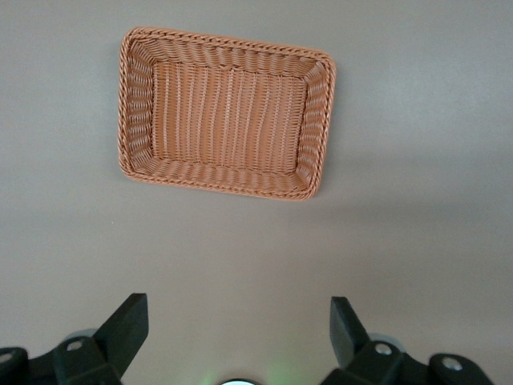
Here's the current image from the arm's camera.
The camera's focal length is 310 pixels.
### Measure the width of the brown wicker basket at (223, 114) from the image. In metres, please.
0.245 m.

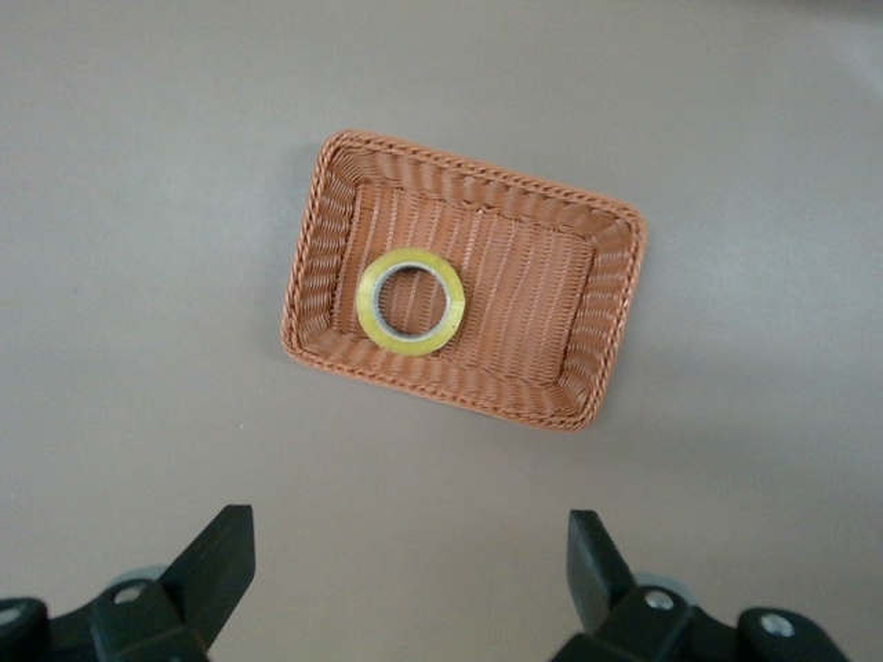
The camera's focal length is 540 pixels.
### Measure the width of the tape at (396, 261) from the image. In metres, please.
0.117 m.

